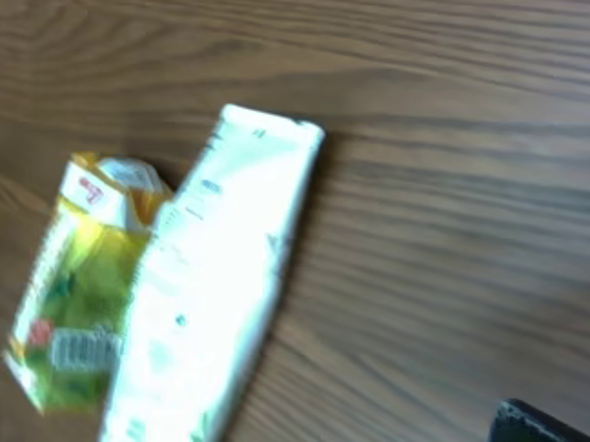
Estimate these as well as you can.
Operator: Taking depth into account, what's the distance between point (578,261) and point (270,246)? Report lengths in mm.
Robot: 113 millimeters
Operator: Can you tell how far point (93,299) is from the camera? Report lengths in mm.
Robot: 296 millimeters
Operator: What is the depth value of point (578,261)? Report lengths in mm.
Robot: 227 millimeters
Operator: Point (439,375) to point (450,437), how far? Report lengths in mm.
Robot: 24 millimeters
Operator: Depth reading at point (270,246)? Report lengths in mm.
Robot: 254 millimeters
